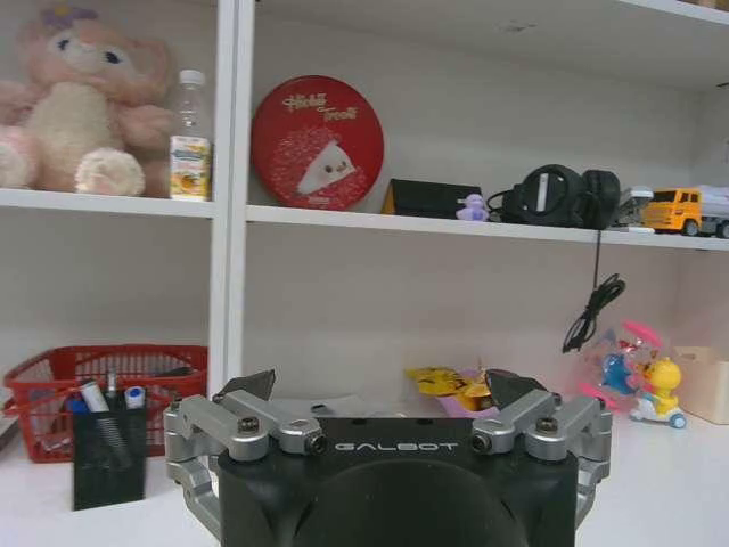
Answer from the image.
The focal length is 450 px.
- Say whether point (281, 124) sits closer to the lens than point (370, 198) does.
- yes
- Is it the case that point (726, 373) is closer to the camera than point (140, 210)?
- no
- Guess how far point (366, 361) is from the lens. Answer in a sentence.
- The distance from the camera to point (366, 361) comes out to 33.2 inches.
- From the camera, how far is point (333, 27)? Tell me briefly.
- Point (333, 27) has a depth from the camera of 29.7 inches.
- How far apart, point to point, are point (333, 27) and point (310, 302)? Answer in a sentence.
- A straight line from point (333, 27) to point (310, 302) would be 18.7 inches long.
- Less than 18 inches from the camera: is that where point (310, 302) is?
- no
